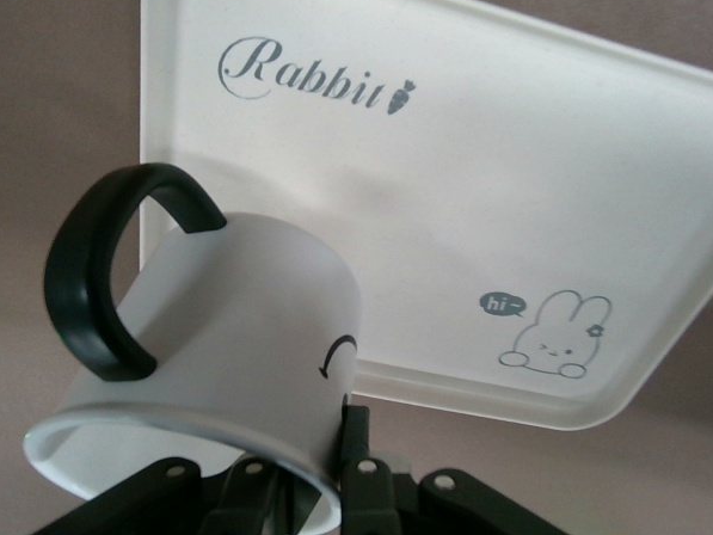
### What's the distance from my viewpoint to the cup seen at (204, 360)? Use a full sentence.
The distance between the lens and the cup seen at (204, 360) is 0.123 m.

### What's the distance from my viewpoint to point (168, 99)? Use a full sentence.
The distance between the lens and point (168, 99) is 0.210 m.

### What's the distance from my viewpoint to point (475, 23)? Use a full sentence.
The distance between the lens and point (475, 23) is 0.193 m.

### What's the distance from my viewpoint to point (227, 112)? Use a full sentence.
The distance between the lens and point (227, 112) is 0.213 m.

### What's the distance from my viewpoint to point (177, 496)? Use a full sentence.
The distance between the lens and point (177, 496) is 0.104 m.

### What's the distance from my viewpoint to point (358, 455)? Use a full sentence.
The distance between the lens and point (358, 455) is 0.127 m.

